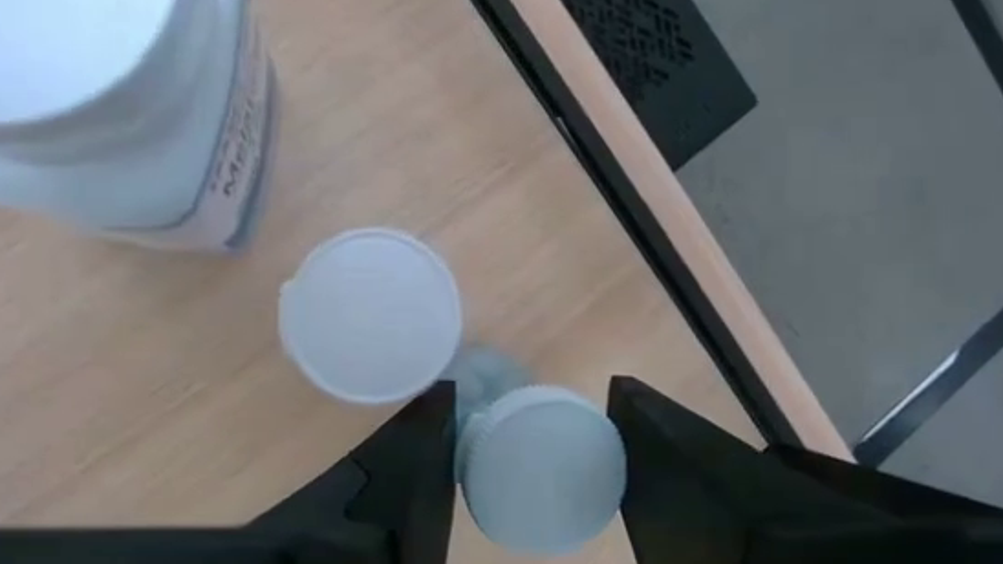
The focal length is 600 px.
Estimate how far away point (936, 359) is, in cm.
127.8
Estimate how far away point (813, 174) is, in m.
1.21
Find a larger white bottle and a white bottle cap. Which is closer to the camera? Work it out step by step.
Larger white bottle: pixel (77, 81), depth ≈ 6.1 cm
White bottle cap: pixel (370, 312), depth ≈ 8.8 cm
Depths: 6.1 < 8.8
Closer: larger white bottle
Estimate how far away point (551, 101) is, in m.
0.17
